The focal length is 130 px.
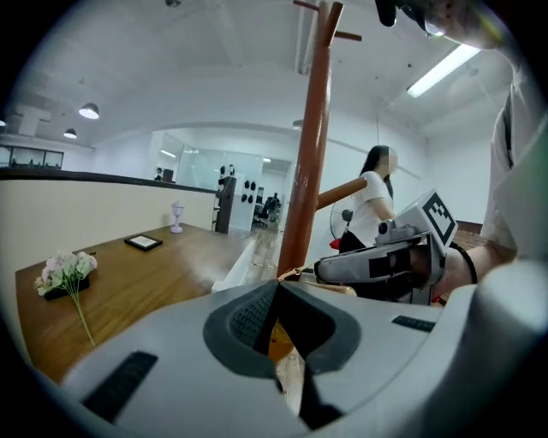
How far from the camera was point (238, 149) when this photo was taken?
3578 mm

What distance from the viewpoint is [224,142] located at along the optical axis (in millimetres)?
3366

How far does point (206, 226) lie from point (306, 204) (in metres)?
1.373

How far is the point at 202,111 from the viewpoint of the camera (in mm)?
1734

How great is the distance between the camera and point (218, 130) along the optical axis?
283.6 cm

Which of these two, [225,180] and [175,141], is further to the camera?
[175,141]

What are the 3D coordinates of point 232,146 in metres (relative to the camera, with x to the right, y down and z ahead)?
(-1.282, -2.133, 3.511)

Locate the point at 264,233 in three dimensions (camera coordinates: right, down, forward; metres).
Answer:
(-0.345, 0.534, 4.062)

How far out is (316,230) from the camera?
6.375 ft

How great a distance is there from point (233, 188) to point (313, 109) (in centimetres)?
203.1

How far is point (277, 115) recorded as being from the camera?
1.719 m

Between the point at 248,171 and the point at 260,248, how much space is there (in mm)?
2341

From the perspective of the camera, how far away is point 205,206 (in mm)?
1187

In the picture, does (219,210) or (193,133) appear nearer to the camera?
(219,210)

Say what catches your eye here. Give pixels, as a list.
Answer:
- thin gold cord (289, 274)

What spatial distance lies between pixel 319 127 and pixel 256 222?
16.577ft

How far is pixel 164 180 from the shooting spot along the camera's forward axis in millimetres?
1981

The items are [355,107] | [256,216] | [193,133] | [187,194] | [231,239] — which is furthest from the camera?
[256,216]
